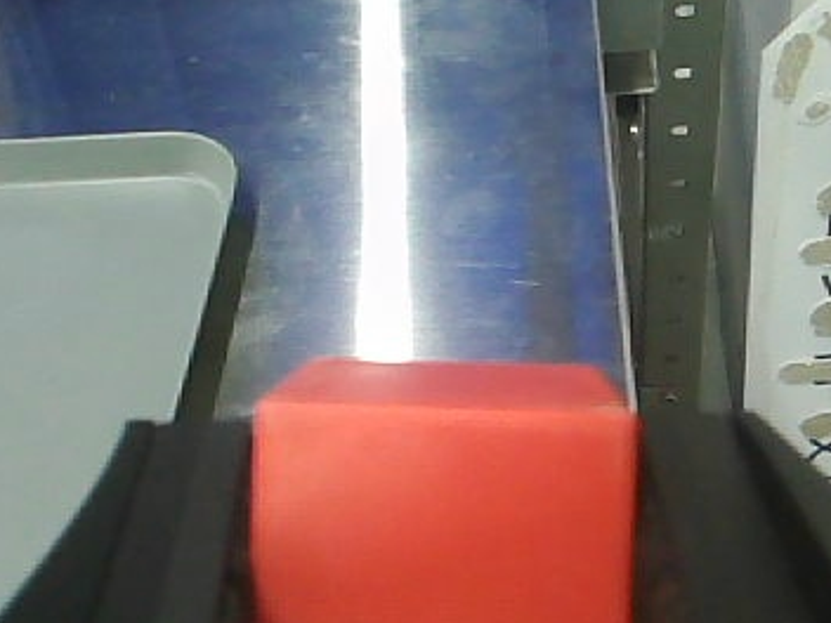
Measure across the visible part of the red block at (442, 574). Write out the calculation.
Physical span ~ 3.2 cm
Opposite edges: (251, 571), (632, 577)
Span in the image = sqrt((632 - 251)**2 + (577 - 571)**2) = 381 px
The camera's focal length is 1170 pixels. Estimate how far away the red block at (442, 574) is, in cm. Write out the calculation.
Distance = focal length * physical span / span in the image = 1170 * 3.2 / 381 = 9.8 cm
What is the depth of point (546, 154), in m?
0.438
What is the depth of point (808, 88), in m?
0.810
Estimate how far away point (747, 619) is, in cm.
8.4
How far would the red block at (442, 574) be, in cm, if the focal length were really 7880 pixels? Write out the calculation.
Distance = focal length * physical span / span in the image = 7880 * 3.2 / 381 = 66.2 cm
